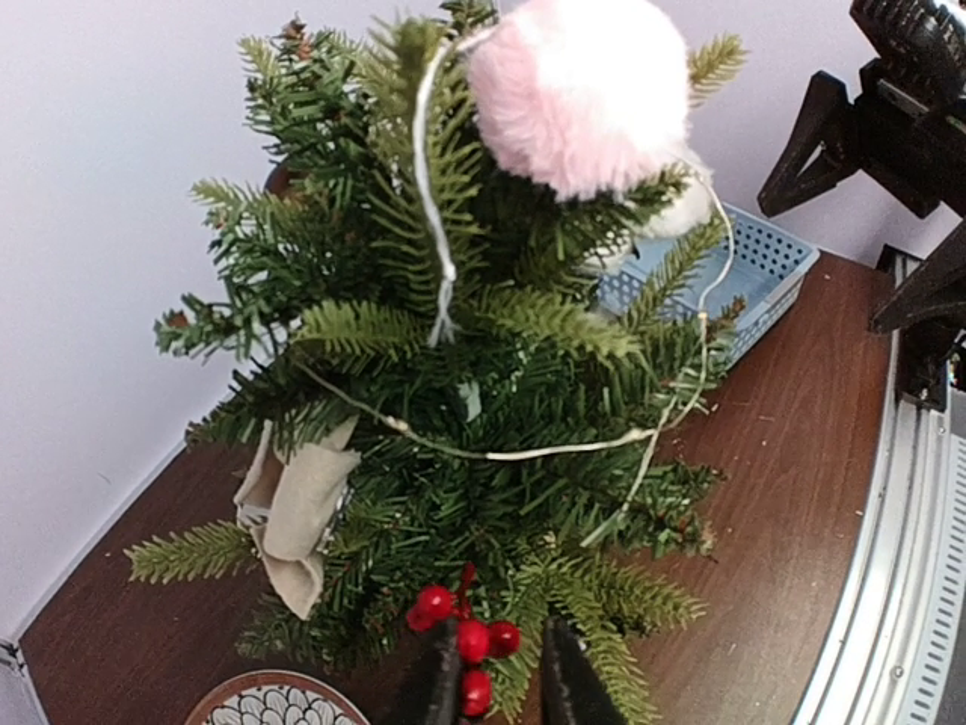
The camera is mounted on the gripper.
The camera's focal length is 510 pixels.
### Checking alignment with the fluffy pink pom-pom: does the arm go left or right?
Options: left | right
right

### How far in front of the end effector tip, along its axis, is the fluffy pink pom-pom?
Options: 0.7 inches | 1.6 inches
1.6 inches

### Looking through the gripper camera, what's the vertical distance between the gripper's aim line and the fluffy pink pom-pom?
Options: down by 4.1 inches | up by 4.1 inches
up by 4.1 inches

